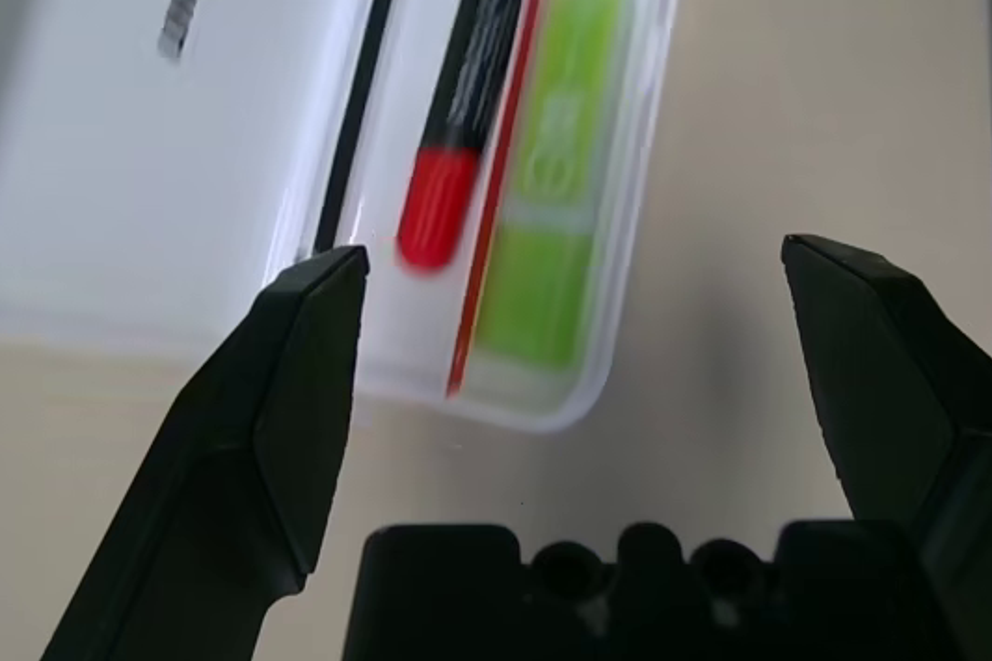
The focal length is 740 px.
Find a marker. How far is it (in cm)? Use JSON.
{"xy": [469, 88], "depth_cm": 20.2}
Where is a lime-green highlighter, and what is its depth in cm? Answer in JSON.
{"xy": [531, 321], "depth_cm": 19.6}
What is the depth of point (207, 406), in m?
0.083
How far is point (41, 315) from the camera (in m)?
0.157
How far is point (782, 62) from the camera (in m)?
0.198
